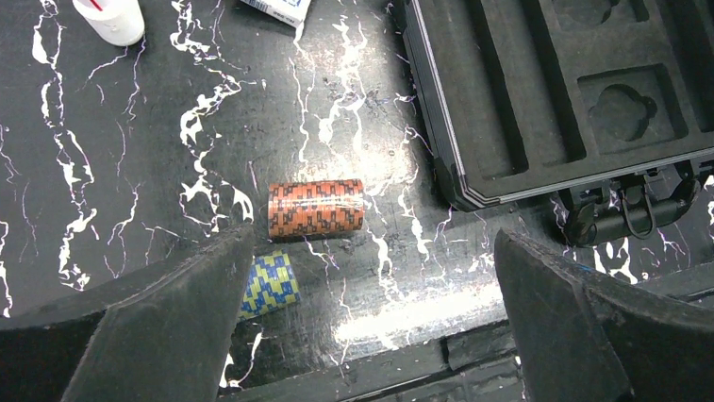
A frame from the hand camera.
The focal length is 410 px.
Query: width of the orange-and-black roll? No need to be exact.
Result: About 37 mm.
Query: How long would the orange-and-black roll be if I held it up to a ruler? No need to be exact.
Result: 66 mm.
